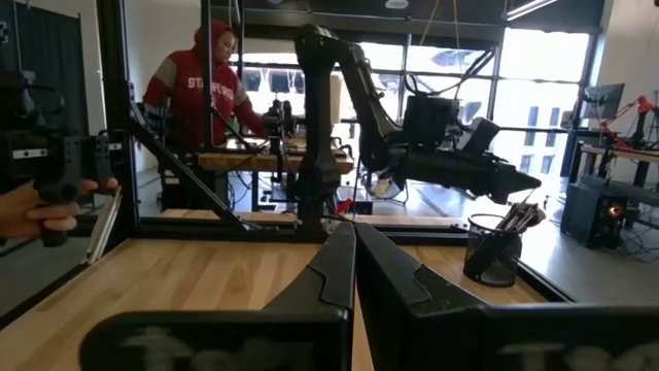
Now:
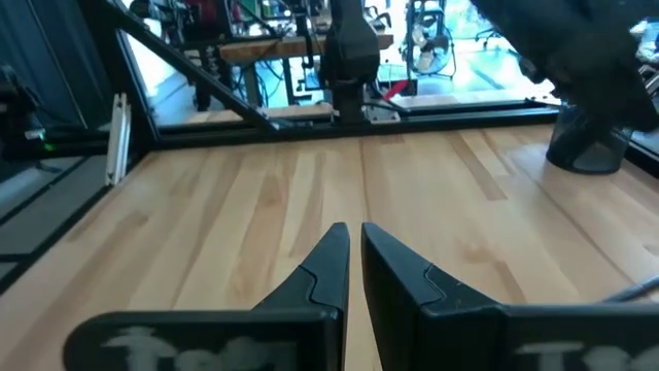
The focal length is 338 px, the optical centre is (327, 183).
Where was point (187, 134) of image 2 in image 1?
[166, 226]
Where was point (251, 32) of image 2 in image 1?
[228, 145]
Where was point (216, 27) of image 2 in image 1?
[198, 137]
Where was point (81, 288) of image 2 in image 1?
[51, 351]
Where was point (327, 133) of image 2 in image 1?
[290, 238]
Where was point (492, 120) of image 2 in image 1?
[424, 239]
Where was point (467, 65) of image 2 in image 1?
[418, 194]
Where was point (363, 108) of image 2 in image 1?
[322, 220]
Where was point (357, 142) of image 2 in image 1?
[314, 247]
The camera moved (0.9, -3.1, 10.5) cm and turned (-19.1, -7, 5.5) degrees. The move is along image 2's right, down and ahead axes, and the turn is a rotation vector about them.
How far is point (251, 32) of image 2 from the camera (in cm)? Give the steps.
Match in image 1: (228, 145)
Lens distortion: small
Corrected for the turn = (228, 145) rotated by (19.1, 7, -5.5) degrees = (256, 34)
Shift in x = 256 - 251 = 5 px, too small to triangulate
Estimated depth ≈ 167.7 cm
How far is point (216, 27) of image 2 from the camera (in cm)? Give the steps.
Match in image 1: (198, 137)
Lens distortion: small
Corrected for the turn = (198, 137) rotated by (19.1, 7, -5.5) degrees = (224, 29)
Shift in x = 224 - 216 = 8 px, too small to triangulate
Estimated depth ≈ 166.2 cm
